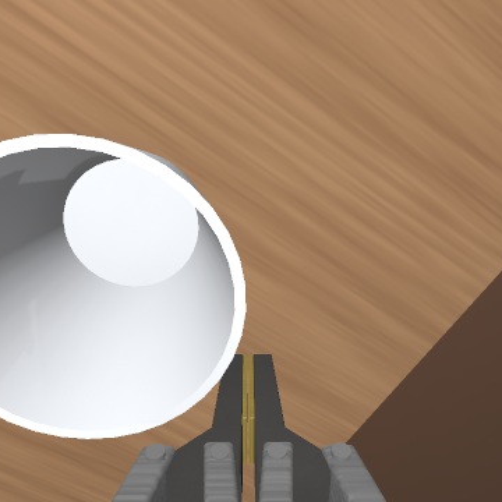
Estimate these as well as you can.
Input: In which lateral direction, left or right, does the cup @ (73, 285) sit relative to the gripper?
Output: left
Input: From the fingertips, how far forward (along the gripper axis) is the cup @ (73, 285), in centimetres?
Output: 3.9
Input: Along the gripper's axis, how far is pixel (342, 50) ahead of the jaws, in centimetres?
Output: 6.8
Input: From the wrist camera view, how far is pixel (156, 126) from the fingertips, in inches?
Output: 4.0
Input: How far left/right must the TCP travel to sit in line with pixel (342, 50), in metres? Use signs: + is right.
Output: +0.036
